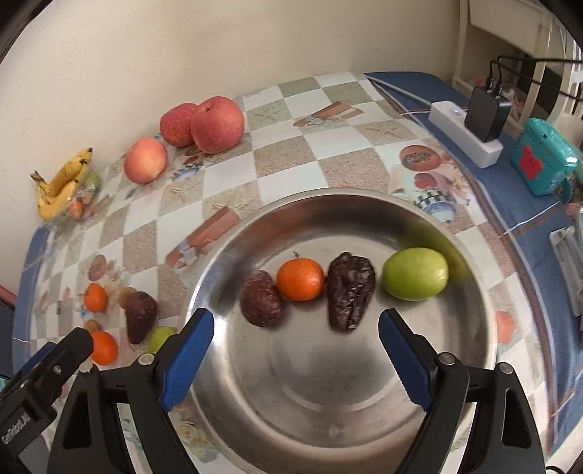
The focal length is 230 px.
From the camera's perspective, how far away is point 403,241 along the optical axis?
7.02 inches

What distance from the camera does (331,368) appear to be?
151 millimetres

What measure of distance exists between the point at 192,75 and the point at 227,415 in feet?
1.575

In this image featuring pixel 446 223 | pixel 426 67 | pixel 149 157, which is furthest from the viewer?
pixel 426 67

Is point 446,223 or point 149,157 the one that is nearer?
point 446,223

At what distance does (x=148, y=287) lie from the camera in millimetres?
215

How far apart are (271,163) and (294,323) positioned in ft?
0.566

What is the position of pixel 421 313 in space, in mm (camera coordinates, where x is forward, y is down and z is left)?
(156, 59, -102)

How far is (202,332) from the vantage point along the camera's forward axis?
0.316 feet

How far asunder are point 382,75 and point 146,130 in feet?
1.591

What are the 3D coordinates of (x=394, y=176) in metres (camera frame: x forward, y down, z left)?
(0.215, -0.062, -0.104)

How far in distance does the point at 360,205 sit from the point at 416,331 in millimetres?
111

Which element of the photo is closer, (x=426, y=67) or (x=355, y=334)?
(x=355, y=334)

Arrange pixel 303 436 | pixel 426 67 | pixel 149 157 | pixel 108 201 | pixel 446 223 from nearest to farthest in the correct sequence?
pixel 303 436
pixel 446 223
pixel 149 157
pixel 108 201
pixel 426 67

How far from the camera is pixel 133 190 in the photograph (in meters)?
0.309

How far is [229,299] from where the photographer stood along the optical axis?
184 mm

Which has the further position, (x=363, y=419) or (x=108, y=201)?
(x=108, y=201)

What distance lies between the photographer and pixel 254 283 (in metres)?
0.166

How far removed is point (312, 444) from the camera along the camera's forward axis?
12.0cm

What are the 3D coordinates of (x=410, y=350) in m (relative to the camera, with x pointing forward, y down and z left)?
(0.074, 0.043, -0.046)

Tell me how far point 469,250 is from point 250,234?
0.654 ft

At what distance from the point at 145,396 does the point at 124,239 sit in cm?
27.6

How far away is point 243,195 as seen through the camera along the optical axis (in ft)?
0.779
